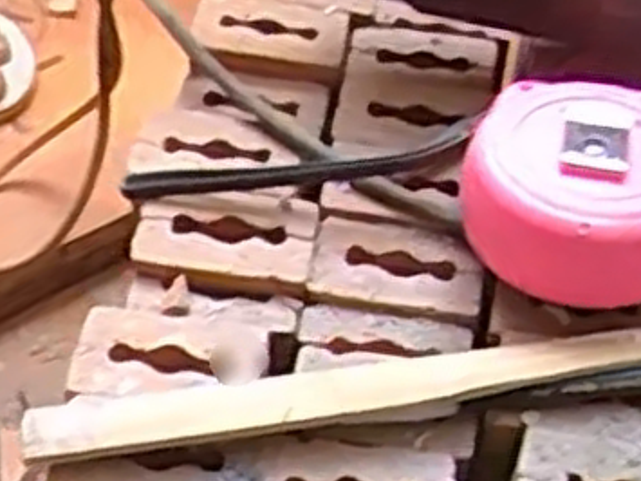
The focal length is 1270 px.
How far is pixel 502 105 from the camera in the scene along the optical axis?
448 millimetres

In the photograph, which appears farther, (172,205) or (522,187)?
(172,205)

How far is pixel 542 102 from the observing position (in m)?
0.444

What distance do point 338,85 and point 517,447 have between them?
7.14 inches

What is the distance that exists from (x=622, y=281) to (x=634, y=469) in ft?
0.196

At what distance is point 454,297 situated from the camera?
1.463 ft

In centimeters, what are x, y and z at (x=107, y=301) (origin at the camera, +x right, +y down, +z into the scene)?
(-7.4, 2.1, 44.3)

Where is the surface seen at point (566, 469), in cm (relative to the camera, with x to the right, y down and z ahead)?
(7.7, 7.2, 39.2)

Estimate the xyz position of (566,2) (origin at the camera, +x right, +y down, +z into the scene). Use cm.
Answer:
(8.9, -8.5, 46.3)

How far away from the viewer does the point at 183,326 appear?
1.419 feet

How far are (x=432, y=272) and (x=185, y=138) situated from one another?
0.110 meters

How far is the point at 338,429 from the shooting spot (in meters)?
0.403

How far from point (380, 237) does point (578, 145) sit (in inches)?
3.19

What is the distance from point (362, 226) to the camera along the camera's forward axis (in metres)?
0.461

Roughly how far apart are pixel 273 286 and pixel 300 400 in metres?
0.060

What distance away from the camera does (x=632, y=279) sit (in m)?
0.400

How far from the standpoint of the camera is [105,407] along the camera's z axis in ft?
1.318

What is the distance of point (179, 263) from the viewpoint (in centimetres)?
44.5

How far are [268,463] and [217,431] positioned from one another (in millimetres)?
19
